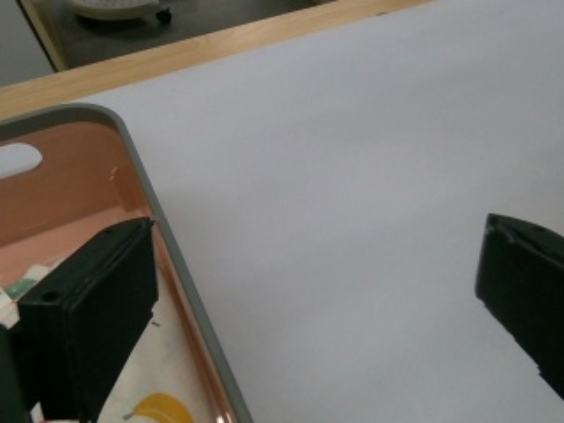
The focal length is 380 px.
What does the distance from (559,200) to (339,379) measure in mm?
226

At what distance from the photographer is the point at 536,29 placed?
45.8 cm

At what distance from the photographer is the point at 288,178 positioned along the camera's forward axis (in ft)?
1.03

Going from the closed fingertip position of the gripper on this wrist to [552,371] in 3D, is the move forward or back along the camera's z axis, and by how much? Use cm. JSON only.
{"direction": "back", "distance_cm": 3.9}

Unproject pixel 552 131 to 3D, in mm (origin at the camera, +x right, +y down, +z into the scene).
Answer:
(245, -73, 348)

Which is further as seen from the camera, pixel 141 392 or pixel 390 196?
pixel 390 196

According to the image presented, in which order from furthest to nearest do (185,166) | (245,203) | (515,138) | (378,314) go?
(515,138)
(185,166)
(245,203)
(378,314)

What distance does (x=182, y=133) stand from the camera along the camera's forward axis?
0.35 metres

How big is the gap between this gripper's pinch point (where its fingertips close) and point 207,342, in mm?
63

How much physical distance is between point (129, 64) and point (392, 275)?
1.265 feet

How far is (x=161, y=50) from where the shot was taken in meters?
0.47

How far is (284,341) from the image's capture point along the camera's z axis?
0.23 metres

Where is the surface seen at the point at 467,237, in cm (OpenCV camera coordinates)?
(13.5, 1.9, 27.9)

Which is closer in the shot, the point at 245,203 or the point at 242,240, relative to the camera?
the point at 242,240

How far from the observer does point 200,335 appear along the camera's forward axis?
0.16 meters

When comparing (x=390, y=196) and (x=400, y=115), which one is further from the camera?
(x=400, y=115)

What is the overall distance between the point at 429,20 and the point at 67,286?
52.3 centimetres

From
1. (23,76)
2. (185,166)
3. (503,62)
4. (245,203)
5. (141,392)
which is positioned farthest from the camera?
(23,76)

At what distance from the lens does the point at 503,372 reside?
222 mm

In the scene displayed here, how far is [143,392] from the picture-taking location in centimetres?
21.1

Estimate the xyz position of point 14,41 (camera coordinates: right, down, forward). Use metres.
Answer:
(-0.823, -0.525, 1.155)

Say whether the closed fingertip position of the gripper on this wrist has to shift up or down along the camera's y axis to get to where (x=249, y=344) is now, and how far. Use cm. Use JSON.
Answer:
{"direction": "down", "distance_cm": 7.3}

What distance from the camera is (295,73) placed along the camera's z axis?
402mm

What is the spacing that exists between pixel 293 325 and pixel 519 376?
13.3 centimetres

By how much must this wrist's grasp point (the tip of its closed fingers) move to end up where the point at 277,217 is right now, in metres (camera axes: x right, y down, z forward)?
(-0.011, -0.003, 0.175)

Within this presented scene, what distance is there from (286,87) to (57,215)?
24.0 cm
